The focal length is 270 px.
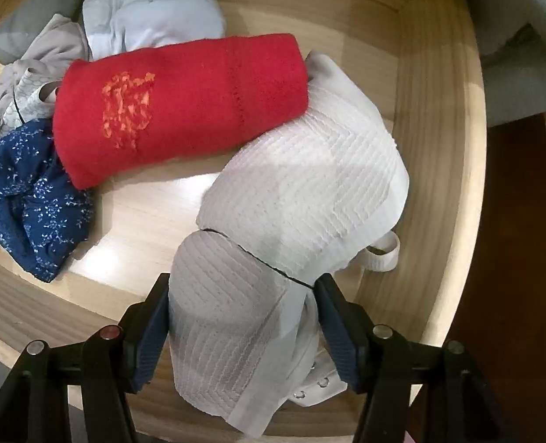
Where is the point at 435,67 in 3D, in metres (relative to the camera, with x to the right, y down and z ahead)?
(0.099, -0.088, 0.118)

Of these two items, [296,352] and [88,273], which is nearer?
[296,352]

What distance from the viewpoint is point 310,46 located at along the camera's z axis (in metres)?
0.152

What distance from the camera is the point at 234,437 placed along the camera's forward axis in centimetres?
8.6

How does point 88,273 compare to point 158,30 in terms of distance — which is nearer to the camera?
point 158,30

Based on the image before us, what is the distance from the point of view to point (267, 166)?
0.321ft

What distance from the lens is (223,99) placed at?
0.308ft

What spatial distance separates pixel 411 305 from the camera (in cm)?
11.0

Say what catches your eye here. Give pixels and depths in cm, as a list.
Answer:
- cream bra (289, 219): 9.4 cm

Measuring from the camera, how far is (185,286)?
0.093 metres

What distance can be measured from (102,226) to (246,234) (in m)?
0.108

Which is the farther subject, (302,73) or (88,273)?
(88,273)

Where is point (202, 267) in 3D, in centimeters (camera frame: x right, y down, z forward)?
(-2.5, 1.7, 9.4)

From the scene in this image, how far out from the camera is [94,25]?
0.102 metres

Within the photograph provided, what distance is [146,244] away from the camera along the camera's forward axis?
0.485 ft

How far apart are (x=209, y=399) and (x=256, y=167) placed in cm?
9.4

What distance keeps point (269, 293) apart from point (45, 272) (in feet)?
0.479

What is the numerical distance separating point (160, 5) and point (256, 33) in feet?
0.221
